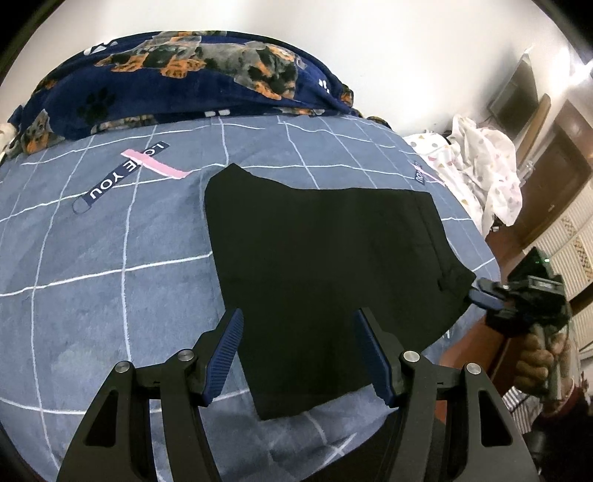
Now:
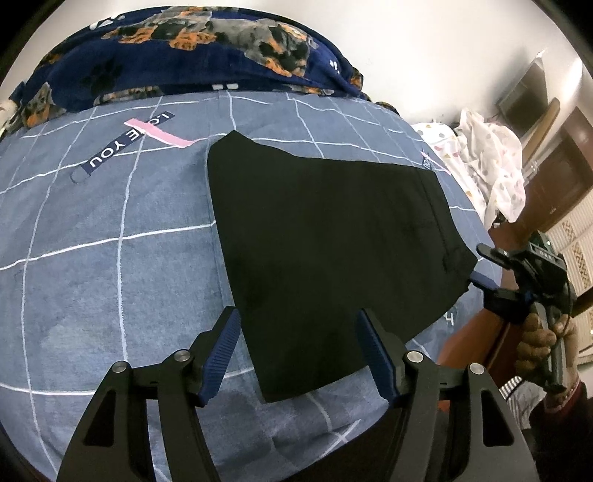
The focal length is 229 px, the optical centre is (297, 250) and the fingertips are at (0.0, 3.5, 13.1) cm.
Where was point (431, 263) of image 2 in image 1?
[427, 283]
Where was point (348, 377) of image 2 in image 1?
[342, 397]
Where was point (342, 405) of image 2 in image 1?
[337, 420]
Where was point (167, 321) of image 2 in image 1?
[169, 347]
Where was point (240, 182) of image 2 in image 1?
[233, 214]
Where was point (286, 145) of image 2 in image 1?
[278, 171]
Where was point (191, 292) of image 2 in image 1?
[191, 320]
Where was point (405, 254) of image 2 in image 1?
[397, 274]
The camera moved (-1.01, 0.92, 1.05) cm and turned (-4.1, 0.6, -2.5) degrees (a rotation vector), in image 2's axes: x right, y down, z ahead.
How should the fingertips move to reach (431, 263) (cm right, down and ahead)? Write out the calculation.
Same point in image 1: (427, 283)
Lens distortion: too large to triangulate
Estimated depth ≈ 23.0 cm
Right of the camera ≈ 15.4 cm
Down from the camera ≈ 1.4 cm
From the fingertips = (right, down, depth) - fingertips = (15.4, 1.4, 23.0) - (0.0, 3.5, 13.1) = (15.4, -2.1, 9.9) cm
Would closing now pinch that exact spot? no
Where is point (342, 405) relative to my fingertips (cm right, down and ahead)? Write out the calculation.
Same point in image 1: (337, 420)
Lens distortion: too large to triangulate
Estimated depth ≈ 13.6 cm
Right of the camera ≈ 3.3 cm
Down from the camera ≈ 11.2 cm
From the fingertips = (right, down, depth) - fingertips = (3.3, 11.2, 13.6) - (0.0, 3.5, 13.1) = (3.3, 7.7, 0.5) cm
Would closing now pinch that exact spot? no
